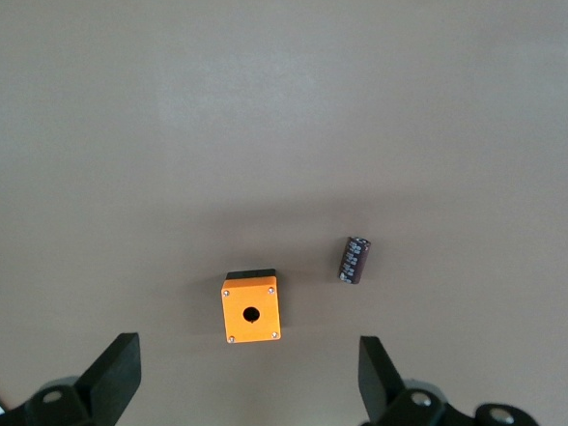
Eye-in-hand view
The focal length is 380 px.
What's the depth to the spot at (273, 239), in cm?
approx. 53.7 centimeters
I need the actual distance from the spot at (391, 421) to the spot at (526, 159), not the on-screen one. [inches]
approx. 21.5 inches
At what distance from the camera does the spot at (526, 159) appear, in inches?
approx. 20.7 inches
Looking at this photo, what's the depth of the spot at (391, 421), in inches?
approx. 3.8 inches
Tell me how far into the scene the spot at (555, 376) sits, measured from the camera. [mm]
approx. 600 millimeters
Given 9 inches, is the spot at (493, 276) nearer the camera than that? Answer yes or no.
no
